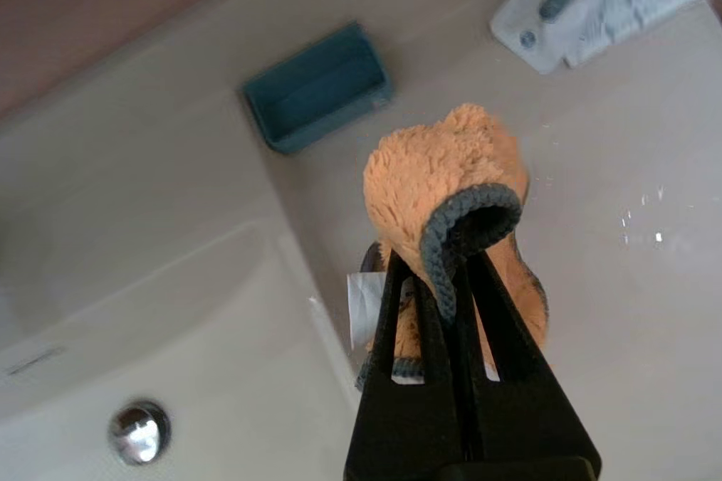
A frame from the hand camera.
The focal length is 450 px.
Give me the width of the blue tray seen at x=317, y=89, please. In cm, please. Around 6.9 centimetres, I'd say.
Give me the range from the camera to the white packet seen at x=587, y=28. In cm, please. I'd say 37.5 centimetres.
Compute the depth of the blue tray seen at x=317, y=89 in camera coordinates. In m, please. 0.406 metres from the camera.
